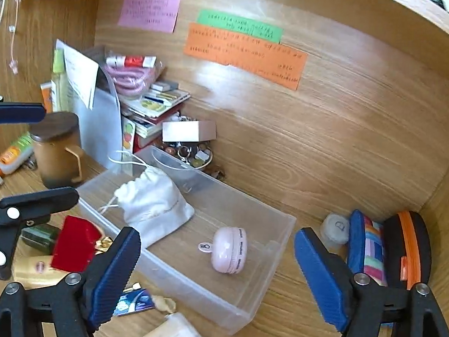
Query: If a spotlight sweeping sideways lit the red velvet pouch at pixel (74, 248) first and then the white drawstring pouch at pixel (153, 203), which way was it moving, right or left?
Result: right
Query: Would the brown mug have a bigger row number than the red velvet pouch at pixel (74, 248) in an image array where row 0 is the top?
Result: no
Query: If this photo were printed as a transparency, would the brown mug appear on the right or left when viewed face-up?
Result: left
